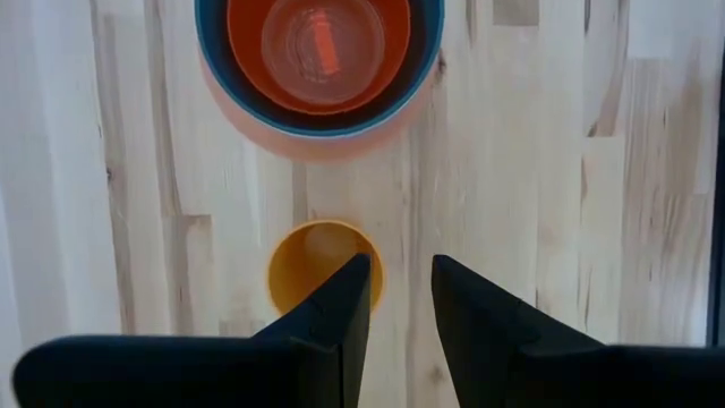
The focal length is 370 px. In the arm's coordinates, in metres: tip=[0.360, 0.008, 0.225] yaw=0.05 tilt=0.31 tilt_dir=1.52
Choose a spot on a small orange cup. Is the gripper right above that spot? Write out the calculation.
Small orange cup: at (315, 261)
Going straight down, the gripper lands at: (369, 217)
Error right in the picture ~ -0.050 m
Error up in the picture ~ -0.041 m
Picture right, in the arm's axes = (cos(yaw), sin(yaw)) = (cos(0.05), sin(0.05)) = (0.999, 0.050)
Picture up, in the arm's axes = (-sin(yaw), cos(yaw)) = (-0.050, 0.999)
Move = error right * picture right + error up * picture up = -0.050 * (0.999, 0.050) + (-0.041) * (-0.050, 0.999) = (-0.048, -0.043) m
Goal = tip + move = (0.360, 0.008) + (-0.048, -0.043) = (0.312, -0.035) m
Length of the move = sqrt((-0.048)**2 + (-0.043)**2) = 0.064 m
Lined up (within 0.02 m)? 0.064 >= 0.02, so no
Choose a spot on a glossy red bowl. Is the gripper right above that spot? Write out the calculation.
Glossy red bowl: at (318, 51)
Going straight down, the gripper lands at: (369, 217)
Error right in the picture ~ -0.046 m
Error up in the picture ~ 0.146 m
Picture right, in the arm's axes = (cos(yaw), sin(yaw)) = (cos(0.05), sin(0.05)) = (0.999, 0.050)
Picture up, in the arm's axes = (-sin(yaw), cos(yaw)) = (-0.050, 0.999)
Move = error right * picture right + error up * picture up = -0.046 * (0.999, 0.050) + 0.146 * (-0.050, 0.999) = (-0.053, 0.144) m
Goal = tip + move = (0.360, 0.008) + (-0.053, 0.144) = (0.307, 0.152) m
Length of the move = sqrt((-0.053)**2 + 0.144**2) = 0.153 m
Lined up (within 0.02 m)? 0.153 >= 0.02, so no
